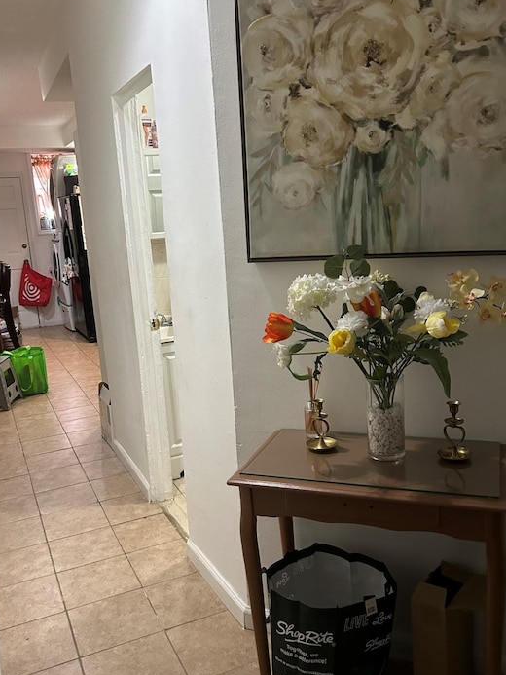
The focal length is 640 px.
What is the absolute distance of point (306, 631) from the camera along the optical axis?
169cm

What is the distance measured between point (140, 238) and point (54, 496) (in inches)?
59.2

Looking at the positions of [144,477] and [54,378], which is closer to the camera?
[144,477]

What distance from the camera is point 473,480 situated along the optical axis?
1596 millimetres

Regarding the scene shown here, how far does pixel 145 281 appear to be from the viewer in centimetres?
303

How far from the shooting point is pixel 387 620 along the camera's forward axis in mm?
1765

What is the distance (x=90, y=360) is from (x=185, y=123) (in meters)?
4.76

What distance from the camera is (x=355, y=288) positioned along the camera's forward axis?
163 centimetres

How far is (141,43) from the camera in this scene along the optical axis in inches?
96.8

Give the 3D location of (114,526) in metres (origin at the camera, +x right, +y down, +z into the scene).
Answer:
(-0.67, 0.91, 3.04)

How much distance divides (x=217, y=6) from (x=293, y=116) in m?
0.40

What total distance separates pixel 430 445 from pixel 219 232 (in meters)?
0.92

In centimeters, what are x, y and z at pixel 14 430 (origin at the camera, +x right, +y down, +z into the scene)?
(-173, 67, 456)

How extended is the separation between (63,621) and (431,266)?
1838 millimetres

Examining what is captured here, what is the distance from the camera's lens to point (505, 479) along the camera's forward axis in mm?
1609

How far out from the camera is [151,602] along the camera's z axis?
2433mm

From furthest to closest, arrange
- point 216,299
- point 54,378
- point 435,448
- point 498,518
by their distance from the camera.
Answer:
point 54,378 → point 216,299 → point 435,448 → point 498,518

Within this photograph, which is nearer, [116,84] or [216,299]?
[216,299]

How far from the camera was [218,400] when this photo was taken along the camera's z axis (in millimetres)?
2235

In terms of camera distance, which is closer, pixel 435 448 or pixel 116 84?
pixel 435 448

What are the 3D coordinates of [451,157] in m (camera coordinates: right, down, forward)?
(0.52, -0.47, 1.69)

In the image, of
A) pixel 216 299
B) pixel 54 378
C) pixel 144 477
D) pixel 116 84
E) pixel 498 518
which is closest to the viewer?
pixel 498 518

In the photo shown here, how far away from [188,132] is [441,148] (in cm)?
87
